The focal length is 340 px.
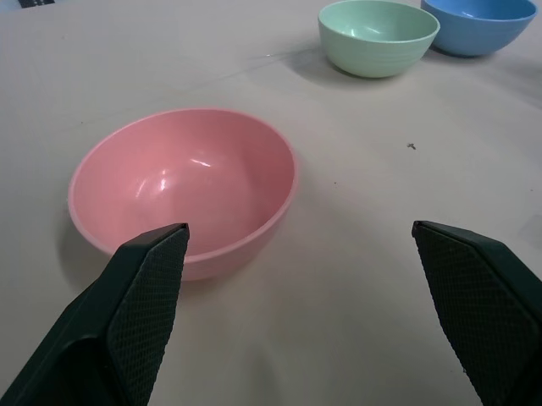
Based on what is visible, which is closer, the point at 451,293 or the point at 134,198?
the point at 451,293

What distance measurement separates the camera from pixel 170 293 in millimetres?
85

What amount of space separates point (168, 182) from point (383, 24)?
1.097 feet

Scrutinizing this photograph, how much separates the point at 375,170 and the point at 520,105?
0.196m

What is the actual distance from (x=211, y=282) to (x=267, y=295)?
0.036 metres

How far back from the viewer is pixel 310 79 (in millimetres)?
382

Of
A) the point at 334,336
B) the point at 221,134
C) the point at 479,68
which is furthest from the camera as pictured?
the point at 479,68

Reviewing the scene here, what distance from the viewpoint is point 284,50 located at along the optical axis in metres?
0.436

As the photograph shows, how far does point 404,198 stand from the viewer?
0.257m

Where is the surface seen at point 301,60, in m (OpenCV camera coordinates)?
(0.037, -0.179, 0.414)

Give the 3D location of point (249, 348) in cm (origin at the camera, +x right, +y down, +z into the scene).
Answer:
(-1.2, 7.9, 18.3)

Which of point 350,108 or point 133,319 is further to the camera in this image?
point 350,108

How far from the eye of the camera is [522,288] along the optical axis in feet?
0.207

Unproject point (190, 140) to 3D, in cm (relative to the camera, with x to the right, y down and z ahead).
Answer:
(-6.3, -5.0, 26.1)

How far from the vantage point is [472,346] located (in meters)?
0.073

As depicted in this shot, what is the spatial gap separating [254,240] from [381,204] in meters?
0.120

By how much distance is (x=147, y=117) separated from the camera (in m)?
0.243

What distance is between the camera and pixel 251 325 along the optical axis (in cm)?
19.1

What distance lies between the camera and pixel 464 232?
0.084 m

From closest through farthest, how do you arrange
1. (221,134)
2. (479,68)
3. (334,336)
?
1. (334,336)
2. (221,134)
3. (479,68)

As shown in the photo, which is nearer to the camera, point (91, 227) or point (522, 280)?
point (522, 280)

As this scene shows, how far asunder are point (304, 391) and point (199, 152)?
0.598 ft

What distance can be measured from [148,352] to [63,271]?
18.0cm
